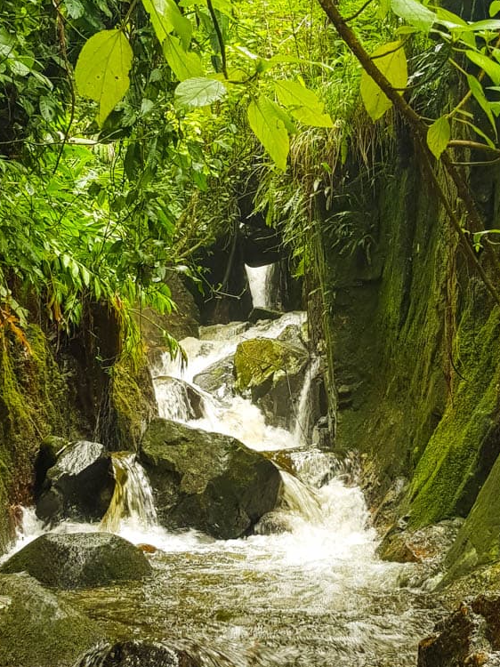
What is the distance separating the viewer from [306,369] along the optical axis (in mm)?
10514

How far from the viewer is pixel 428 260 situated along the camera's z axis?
6163mm

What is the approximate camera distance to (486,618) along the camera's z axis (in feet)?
6.44

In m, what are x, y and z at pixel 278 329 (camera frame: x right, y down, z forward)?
(0.65, -0.09, 13.91)

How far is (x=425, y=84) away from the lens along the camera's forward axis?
5.37m

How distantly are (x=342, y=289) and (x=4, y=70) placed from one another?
514cm

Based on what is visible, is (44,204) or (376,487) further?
(376,487)

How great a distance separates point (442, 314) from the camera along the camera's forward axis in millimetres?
5480

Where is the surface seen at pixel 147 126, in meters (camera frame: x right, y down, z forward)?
(-0.42, -0.85, 2.55)

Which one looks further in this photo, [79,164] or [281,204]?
[281,204]

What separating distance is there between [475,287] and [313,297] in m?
4.61

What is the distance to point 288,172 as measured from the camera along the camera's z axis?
7985 mm

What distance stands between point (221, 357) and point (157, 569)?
29.7 ft

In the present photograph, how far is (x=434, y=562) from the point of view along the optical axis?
391cm

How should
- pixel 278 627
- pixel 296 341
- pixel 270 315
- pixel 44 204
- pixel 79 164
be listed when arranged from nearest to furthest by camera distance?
1. pixel 278 627
2. pixel 44 204
3. pixel 79 164
4. pixel 296 341
5. pixel 270 315

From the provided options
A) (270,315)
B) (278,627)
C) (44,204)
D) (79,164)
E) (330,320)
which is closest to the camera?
(278,627)

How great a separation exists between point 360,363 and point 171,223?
4.60m

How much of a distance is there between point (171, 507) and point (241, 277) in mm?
11700

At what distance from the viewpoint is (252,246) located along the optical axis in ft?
53.5

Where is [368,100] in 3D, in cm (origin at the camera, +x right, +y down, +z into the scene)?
(18, -36, 96)

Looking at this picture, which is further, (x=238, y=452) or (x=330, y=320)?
(x=330, y=320)

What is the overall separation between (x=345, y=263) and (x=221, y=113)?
3649 mm

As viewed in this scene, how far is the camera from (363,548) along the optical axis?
17.3 ft
